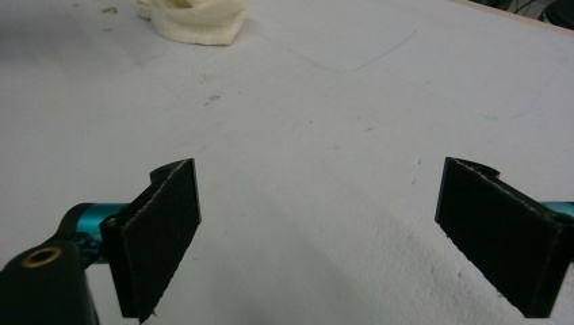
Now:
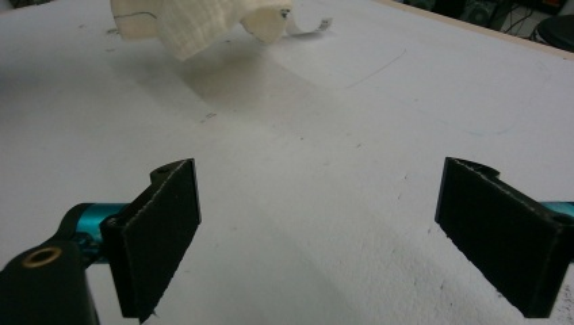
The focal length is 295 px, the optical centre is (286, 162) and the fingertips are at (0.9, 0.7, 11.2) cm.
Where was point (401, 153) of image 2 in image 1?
[414, 137]
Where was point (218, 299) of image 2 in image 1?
[227, 289]
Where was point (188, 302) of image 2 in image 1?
[196, 292]
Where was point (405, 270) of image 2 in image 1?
[421, 257]
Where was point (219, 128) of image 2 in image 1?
[224, 111]
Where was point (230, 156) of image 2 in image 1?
[236, 140]
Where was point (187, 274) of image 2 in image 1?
[194, 262]
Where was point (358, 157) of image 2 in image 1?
[369, 141]
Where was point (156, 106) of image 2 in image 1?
[157, 88]
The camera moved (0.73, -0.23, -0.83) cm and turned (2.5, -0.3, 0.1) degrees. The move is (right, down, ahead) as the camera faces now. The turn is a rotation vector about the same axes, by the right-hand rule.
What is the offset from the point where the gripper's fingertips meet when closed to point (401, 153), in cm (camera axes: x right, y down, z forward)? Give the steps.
Same point in image 1: (414, 137)
Lens distortion: small
Corrected for the turn = (414, 137) rotated by (-2.5, 0.3, -0.1) degrees = (415, 150)
Disparity in x = 415 - 401 = 14 px
Pixels from centre = 415 - 286 = 129 px
Depth = (focal length × move right - pixels from centre × move ahead) / disparity = (295 × 0.73 - 129 × (-0.83)) / 14 = (215.35 - (-107.07)) / 14 = 322.42 / 14 = 23.0 cm
Right of the camera = (x - centre x) × depth / focal length = (401 - 286) × 23.0 / 295 = 9.0 cm
Down from the camera = (y - centre y) × depth / focal length = (153 - 162) × 23.0 / 295 = -0.7 cm
Offset = (right, down, depth) - fingertips = (9.0, -0.7, 23.0) - (0.9, 0.7, 11.2) = (8.1, -1.4, 11.8) cm
Between the fingers? no
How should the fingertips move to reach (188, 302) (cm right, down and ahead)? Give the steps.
Same point in image 1: (196, 292)
Lens distortion: small
Corrected for the turn = (196, 292) rotated by (-2.5, 0.3, -0.1) degrees = (196, 308)
Disparity in x = 196 - 188 = 8 px, too small to triangulate
Depth ≈ 14.7 cm
Right of the camera = (x - centre x) × depth / focal length = (188 - 286) × 14.7 / 295 = -4.9 cm
Down from the camera = (y - centre y) × depth / focal length = (302 - 162) × 14.7 / 295 = 7.0 cm
Offset = (right, down, depth) - fingertips = (-4.9, 7.0, 14.7) - (0.9, 0.7, 11.2) = (-5.8, 6.3, 3.5) cm
Between the fingers? no
